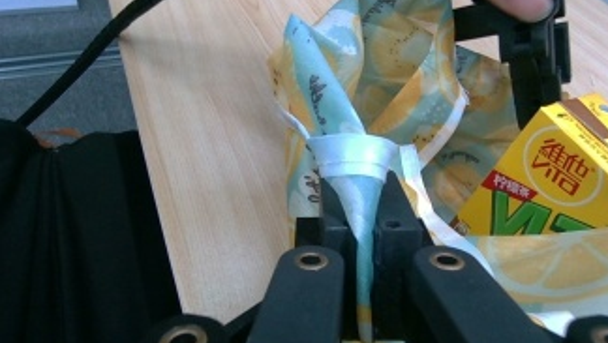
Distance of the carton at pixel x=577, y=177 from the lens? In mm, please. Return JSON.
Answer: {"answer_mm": 159}
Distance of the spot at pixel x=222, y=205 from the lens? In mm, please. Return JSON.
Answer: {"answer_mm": 249}
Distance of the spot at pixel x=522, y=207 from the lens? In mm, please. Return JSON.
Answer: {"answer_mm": 185}
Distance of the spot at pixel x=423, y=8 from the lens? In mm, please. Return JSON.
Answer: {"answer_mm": 191}
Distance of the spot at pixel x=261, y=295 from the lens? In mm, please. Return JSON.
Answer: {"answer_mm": 213}
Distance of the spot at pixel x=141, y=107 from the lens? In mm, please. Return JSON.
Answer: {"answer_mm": 296}
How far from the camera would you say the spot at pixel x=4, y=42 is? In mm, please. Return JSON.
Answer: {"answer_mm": 1299}
